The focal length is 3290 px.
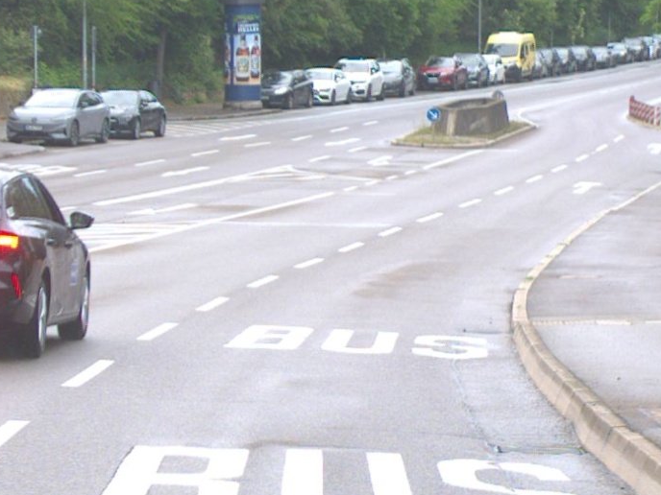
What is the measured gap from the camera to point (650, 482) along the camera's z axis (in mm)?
15972

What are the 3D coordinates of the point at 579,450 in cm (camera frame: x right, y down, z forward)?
(140, 114, 1854)

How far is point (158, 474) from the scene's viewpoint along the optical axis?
15.8 meters

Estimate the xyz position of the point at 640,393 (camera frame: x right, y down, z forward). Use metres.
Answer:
(1.86, 0.87, 19.81)

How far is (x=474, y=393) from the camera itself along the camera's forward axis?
74.0 feet

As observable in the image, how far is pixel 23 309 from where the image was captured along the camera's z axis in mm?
23510

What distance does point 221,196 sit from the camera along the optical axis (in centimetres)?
6609

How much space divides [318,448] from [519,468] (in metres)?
1.11

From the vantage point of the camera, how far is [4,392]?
66.8 feet

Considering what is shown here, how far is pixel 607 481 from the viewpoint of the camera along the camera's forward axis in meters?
16.4

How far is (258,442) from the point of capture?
17715 millimetres

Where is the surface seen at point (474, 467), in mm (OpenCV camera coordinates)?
(734, 1119, 16869)

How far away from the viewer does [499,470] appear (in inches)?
655
